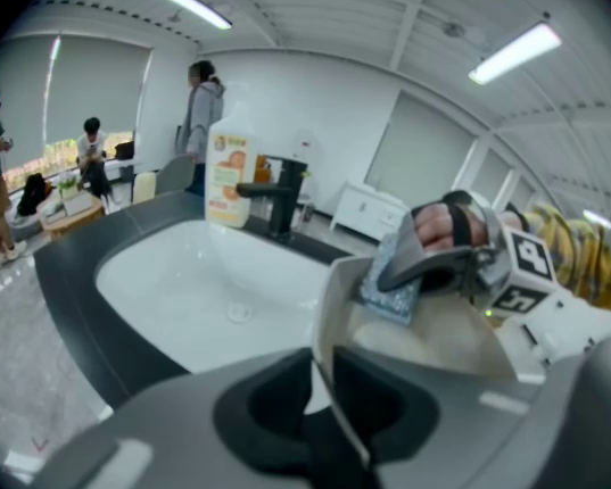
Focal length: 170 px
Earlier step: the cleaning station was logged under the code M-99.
Q1. Where along the depth axis is the point at 443,134, counting from the camera? I need it in cm.
A1. 208

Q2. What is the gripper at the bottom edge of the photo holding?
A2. The rim of a pale container

Q3. How far does the bottle near 228,176 lie from the point of view of this shot? I need it in cm.
A3. 33

Q4. distance camera the point at 179,214
I need it in cm.
A4. 41

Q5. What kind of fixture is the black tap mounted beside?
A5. A white sink basin

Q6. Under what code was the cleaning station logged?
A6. M-99

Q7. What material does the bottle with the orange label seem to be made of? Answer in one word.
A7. Plastic

Q8. The point at 380,168: how much farther than the point at 275,325? I need it in cm.
A8. 220

